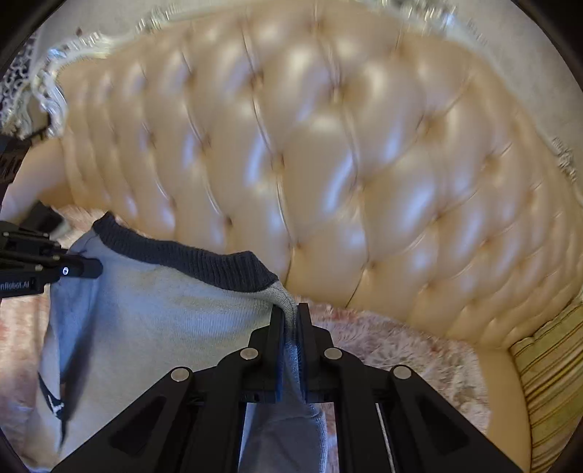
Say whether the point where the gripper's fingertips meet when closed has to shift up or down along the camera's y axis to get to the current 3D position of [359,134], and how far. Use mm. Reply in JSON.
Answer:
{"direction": "up", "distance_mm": 213}

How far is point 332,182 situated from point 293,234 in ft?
0.377

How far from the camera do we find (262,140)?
329 mm

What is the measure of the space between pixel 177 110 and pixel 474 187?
55.8 cm

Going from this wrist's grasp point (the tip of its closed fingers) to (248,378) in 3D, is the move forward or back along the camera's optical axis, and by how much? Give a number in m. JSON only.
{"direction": "back", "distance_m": 0.061}

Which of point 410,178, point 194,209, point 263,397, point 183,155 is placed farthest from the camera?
point 194,209

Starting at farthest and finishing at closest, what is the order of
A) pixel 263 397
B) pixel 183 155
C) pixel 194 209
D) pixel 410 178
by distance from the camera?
pixel 194 209 > pixel 183 155 > pixel 410 178 > pixel 263 397

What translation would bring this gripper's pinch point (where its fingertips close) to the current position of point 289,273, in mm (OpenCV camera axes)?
(0, 7, 318)

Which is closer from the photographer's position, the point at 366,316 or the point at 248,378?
the point at 248,378

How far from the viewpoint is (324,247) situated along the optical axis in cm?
40.4

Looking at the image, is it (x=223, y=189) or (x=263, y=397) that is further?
(x=223, y=189)

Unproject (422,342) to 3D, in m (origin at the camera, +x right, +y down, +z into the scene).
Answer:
(0.271, 0.185, 0.373)

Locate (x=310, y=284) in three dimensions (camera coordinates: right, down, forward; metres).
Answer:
(0.045, 0.066, 0.447)

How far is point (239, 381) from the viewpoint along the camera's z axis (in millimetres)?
62

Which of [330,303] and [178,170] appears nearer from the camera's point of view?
[178,170]

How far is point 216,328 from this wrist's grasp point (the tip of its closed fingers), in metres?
0.047

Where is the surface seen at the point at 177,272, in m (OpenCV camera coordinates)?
(-0.081, 0.015, 0.150)

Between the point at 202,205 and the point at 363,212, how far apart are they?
0.975 feet

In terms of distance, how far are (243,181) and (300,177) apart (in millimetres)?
98

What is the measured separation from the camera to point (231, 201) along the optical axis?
393mm

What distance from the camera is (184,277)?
0.483 ft

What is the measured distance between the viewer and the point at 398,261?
39.1 centimetres

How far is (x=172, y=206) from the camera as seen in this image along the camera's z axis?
43.0 cm

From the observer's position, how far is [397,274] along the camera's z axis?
405 millimetres

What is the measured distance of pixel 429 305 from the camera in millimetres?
422

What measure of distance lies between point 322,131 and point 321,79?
88 millimetres

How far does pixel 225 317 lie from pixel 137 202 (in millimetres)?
480
